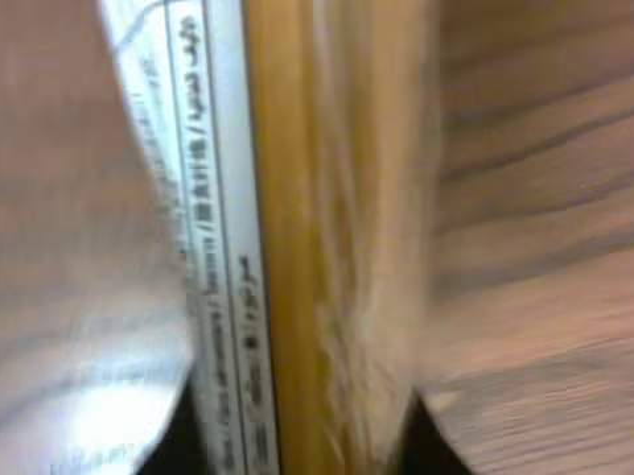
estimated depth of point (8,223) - 10.2 cm
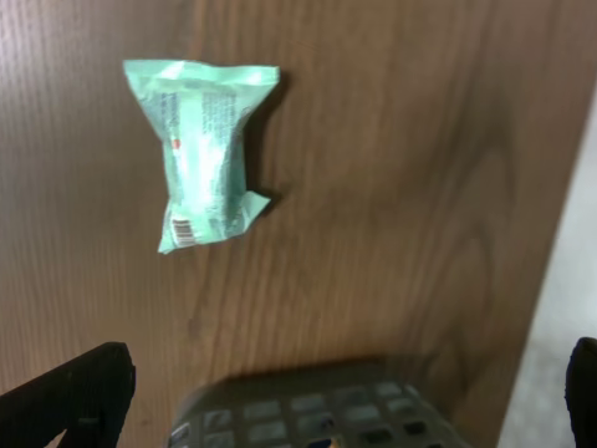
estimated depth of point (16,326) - 28.9 cm
